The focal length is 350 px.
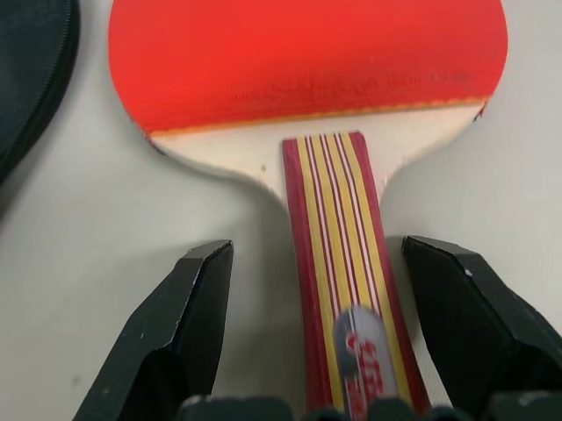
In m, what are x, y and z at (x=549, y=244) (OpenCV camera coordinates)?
(0.089, 0.011, 0.111)

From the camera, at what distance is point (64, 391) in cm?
9.6

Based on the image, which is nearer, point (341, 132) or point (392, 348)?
point (392, 348)

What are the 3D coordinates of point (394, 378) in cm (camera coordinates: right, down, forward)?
(2.5, 3.6, 7.2)

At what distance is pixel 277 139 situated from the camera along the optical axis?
0.11 metres

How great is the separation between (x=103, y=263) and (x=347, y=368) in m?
0.08

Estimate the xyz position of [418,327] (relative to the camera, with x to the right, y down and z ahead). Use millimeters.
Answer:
(42, 35, 101)

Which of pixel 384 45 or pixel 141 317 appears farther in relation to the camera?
pixel 384 45

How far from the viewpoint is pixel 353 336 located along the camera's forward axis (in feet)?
0.25

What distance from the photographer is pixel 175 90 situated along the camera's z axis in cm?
11.1

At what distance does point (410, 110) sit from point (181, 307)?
9.0 cm

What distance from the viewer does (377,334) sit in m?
0.08

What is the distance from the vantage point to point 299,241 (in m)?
0.09

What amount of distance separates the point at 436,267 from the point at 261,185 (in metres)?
0.05

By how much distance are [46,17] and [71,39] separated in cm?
1.3

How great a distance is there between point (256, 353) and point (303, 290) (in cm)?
2.6

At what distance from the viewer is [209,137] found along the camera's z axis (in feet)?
0.35

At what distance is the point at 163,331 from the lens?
6.2 centimetres

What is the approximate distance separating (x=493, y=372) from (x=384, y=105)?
7.8 cm

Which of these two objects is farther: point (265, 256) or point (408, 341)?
point (265, 256)

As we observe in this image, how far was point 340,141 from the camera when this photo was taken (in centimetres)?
10.0
